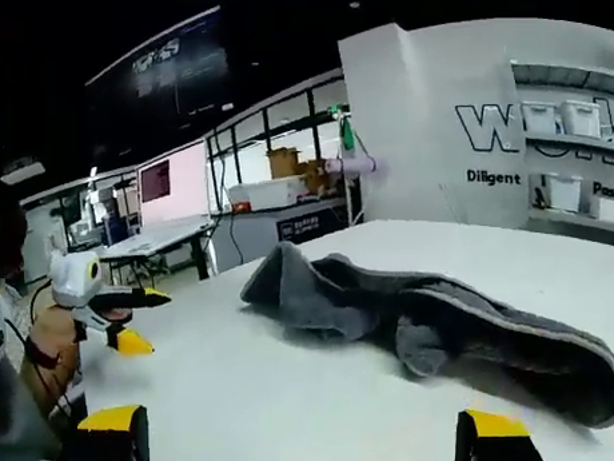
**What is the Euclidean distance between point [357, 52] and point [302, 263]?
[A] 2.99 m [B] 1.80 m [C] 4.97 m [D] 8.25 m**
[A] 2.99 m

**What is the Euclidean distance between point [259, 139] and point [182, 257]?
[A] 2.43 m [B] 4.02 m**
[A] 2.43 m

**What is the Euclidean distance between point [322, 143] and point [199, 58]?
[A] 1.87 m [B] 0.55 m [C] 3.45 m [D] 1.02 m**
[C] 3.45 m

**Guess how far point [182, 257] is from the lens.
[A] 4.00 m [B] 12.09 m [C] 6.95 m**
[A] 4.00 m

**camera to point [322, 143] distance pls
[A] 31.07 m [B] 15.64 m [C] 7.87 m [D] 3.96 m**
[D] 3.96 m

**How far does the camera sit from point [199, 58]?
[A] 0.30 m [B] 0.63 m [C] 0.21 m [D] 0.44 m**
[B] 0.63 m

